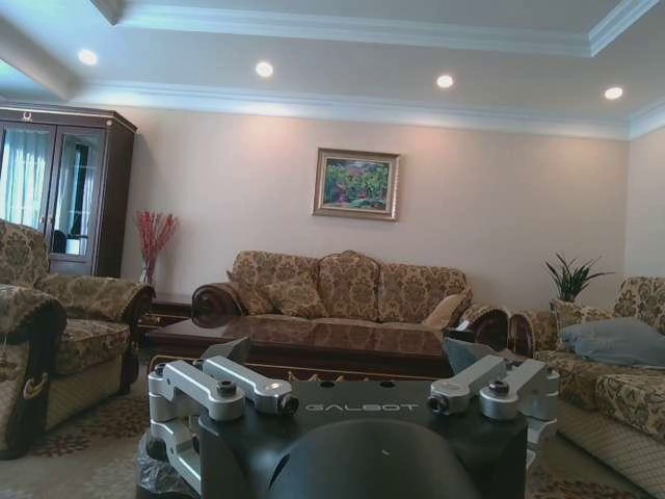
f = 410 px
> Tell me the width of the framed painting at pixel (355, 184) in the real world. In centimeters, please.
77.7 centimeters.
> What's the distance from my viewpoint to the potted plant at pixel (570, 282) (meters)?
3.538 meters.
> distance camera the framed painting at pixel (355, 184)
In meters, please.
3.922 meters.
